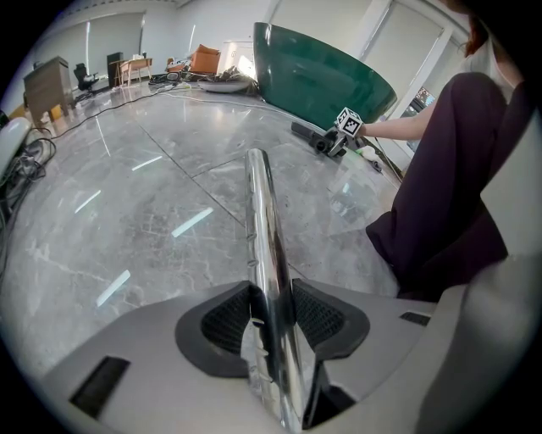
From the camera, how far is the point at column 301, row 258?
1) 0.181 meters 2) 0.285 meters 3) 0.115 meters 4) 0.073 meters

1)

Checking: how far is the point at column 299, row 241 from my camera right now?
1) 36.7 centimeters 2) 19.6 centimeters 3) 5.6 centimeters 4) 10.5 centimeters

2)

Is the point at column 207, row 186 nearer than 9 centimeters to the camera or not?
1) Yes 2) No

2)

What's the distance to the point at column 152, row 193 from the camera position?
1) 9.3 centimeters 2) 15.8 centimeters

2)

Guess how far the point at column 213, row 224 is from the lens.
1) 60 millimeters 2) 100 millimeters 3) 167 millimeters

3)

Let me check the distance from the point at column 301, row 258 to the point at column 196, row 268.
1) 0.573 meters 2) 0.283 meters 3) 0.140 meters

3)

